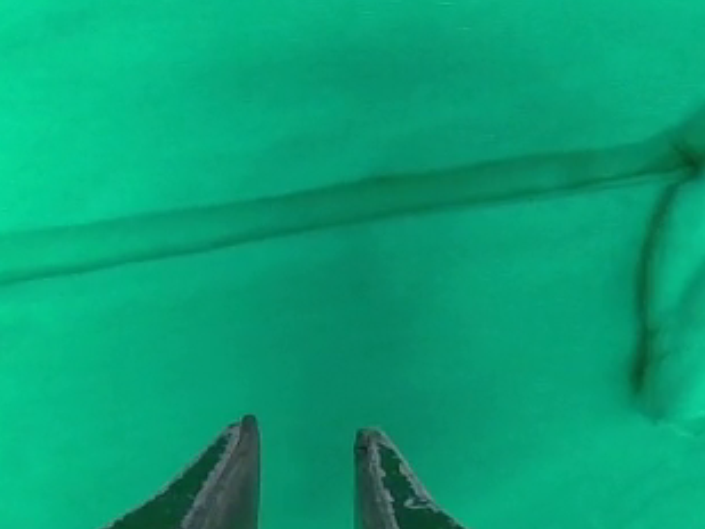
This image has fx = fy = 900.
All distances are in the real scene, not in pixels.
point (286,279)–point (67,270) distance - 0.04 meters
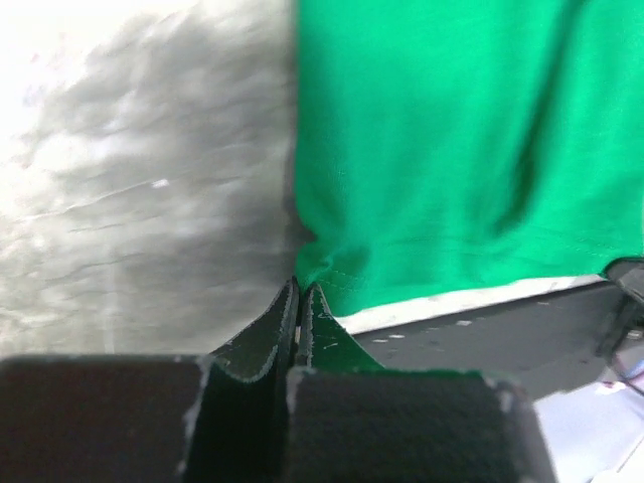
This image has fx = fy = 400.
point (621,148)–point (509,46) distance - 0.12 meters
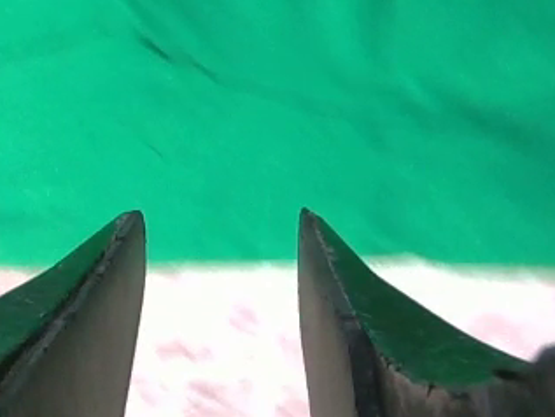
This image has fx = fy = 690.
point (42,79)–point (107,6) distance - 0.06 meters
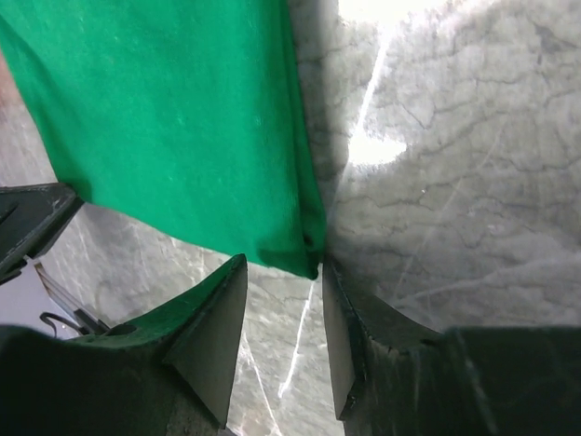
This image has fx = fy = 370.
point (123,320)–point (344,167) distance - 0.40 meters
